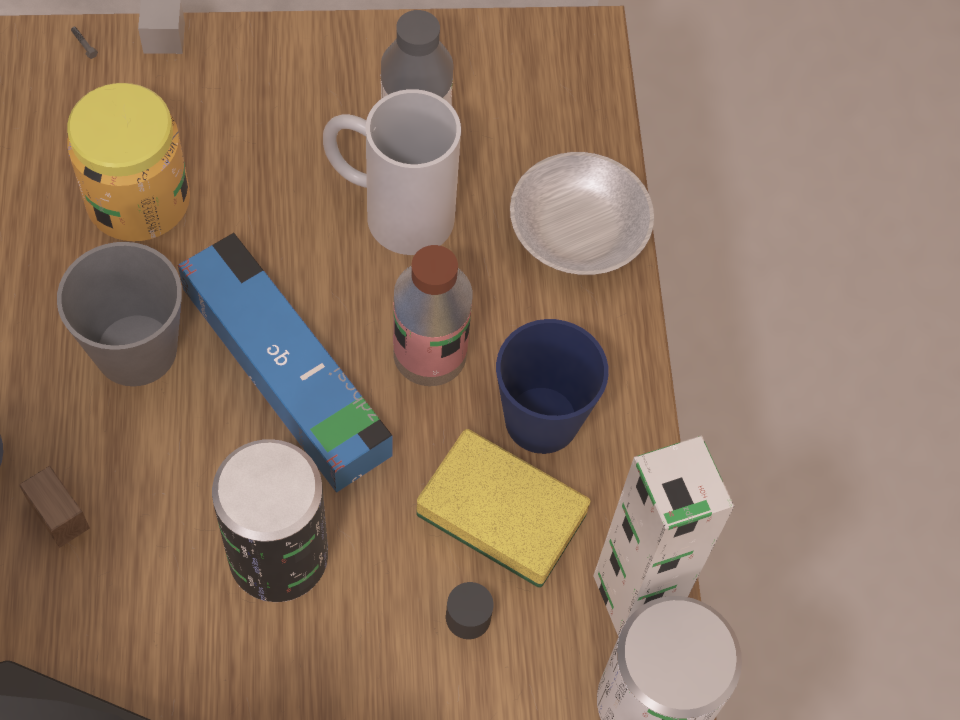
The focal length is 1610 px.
The box near (286, 362) — depth? Roughly is fine. 110 centimeters
How far is the cap near (469, 610) from the sponge near (502, 507)? Roughly is fine. 8 centimeters
What's the distance to the sponge near (502, 507) from the camera position? Roughly is fine. 107 centimeters
What depth does the camera see the bottle near (431, 317) at? Roughly is fine. 106 centimeters
How far from the box near (286, 362) is the bottle near (431, 317)? Roughly is fine. 11 centimeters
I'd like the distance from the camera to the spot at pixel (615, 561). Roughly is fine. 101 centimeters
